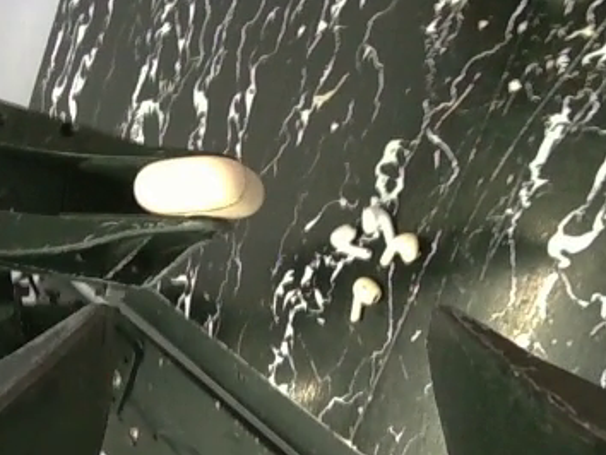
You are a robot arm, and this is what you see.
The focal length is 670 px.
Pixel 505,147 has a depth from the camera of 408 mm.
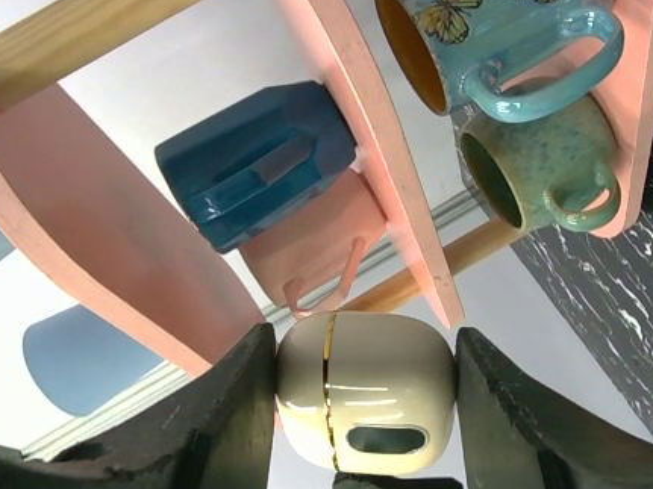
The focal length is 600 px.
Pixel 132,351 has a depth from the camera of 470 mm.
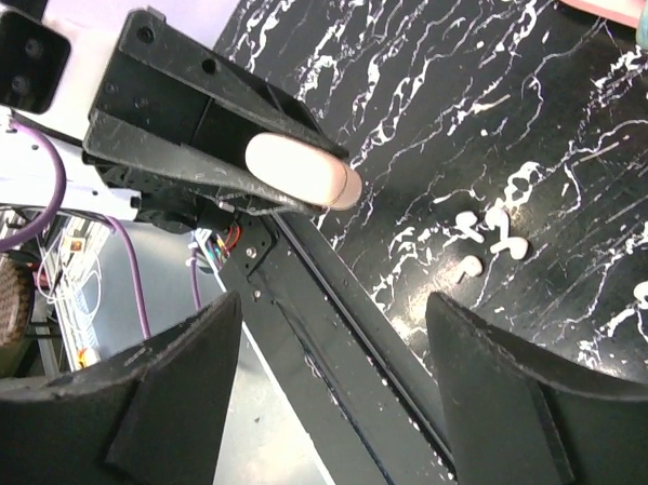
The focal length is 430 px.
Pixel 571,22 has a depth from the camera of 354 mm.
